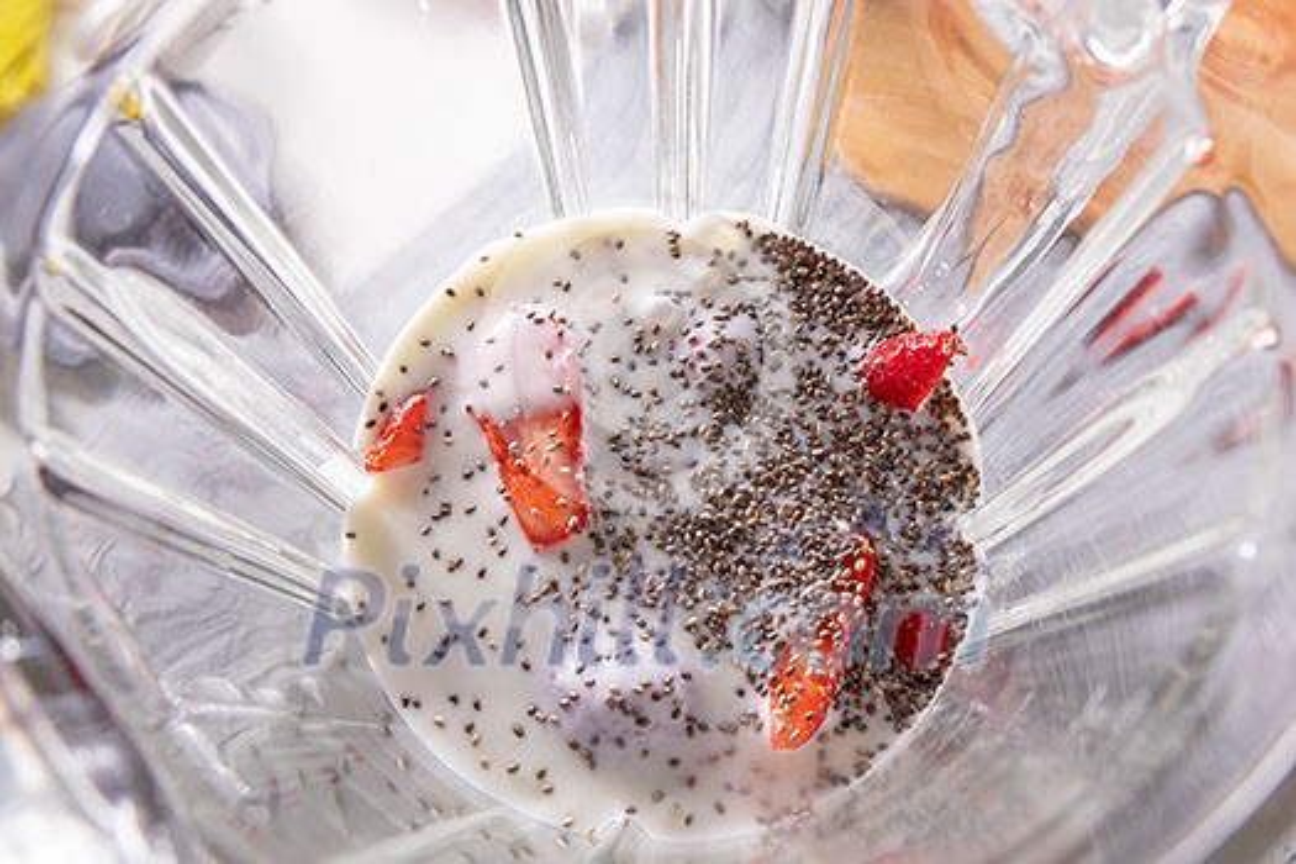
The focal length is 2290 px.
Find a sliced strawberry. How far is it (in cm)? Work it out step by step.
Pixel: (820, 657)
Opposite edges: (776, 749), (872, 544)
Size in the image = √((872 − 776)² + (749 − 544)²) = 226 px
True size ≈ 3.0 cm
Depth = focal length × true size ÷ size in the image = 2290 × 3.0 ÷ 226 = 30.4 cm
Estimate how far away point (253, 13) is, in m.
0.303
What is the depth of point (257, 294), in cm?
31.4
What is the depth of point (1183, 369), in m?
0.296
